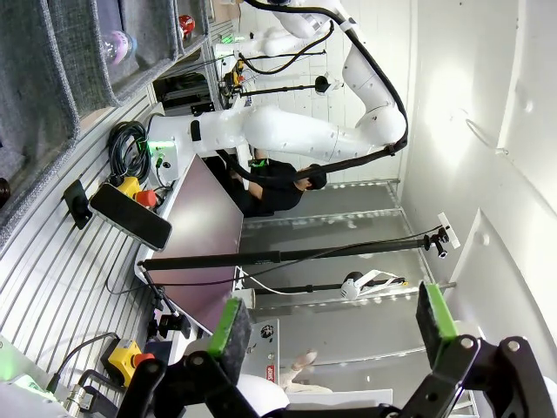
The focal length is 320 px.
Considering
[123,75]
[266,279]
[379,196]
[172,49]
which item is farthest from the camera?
[379,196]

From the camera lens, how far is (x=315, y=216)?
149.68 inches

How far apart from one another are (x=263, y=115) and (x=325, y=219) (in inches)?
119.97

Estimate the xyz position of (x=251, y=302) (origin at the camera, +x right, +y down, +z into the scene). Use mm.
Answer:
(-115, 363, 1256)

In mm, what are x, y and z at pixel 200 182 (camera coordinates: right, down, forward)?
(-280, -113, 1097)

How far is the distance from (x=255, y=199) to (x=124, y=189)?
1982mm

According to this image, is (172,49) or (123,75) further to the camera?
(172,49)

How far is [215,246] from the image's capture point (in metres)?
1.034

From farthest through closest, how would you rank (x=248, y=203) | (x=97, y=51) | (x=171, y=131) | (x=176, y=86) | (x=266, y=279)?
(x=266, y=279)
(x=248, y=203)
(x=176, y=86)
(x=171, y=131)
(x=97, y=51)

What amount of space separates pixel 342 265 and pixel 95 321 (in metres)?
2.957

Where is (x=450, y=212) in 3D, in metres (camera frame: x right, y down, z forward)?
(1.653, -0.020, 2.732)

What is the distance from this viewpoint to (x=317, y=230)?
3.651m

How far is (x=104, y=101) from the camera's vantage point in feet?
0.919

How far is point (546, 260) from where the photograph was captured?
1410mm

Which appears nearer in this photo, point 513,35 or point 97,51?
point 97,51

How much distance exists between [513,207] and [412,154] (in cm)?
197.6

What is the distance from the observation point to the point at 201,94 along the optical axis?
2.207 m

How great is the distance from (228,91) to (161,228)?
156.9cm

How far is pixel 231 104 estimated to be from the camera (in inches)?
78.50

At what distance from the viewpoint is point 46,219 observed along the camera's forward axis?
1.418 ft

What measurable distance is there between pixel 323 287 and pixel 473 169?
69.01 inches

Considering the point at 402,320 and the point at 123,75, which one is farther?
the point at 402,320

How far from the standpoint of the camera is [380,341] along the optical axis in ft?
8.979
